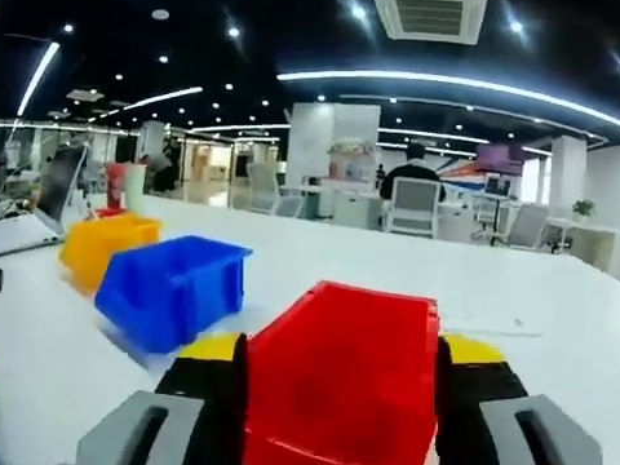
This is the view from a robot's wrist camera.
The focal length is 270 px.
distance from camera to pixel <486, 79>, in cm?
280.4 centimeters

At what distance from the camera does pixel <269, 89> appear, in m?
4.467 meters

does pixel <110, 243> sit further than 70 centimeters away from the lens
No

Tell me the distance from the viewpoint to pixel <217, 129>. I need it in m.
4.419 meters

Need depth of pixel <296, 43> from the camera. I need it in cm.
286.7 centimeters

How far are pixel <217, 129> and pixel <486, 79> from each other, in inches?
175.8 inches

